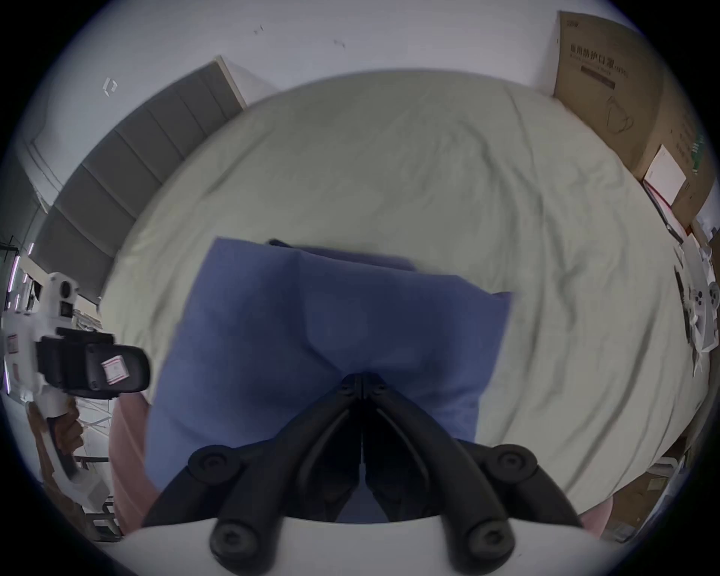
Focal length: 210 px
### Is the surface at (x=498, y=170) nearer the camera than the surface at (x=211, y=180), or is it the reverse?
the surface at (x=498, y=170)

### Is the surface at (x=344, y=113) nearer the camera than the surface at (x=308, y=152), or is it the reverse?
the surface at (x=308, y=152)

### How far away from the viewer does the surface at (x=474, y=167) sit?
roughly 176 mm

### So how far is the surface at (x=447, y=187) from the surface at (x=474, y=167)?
roughly 50 mm

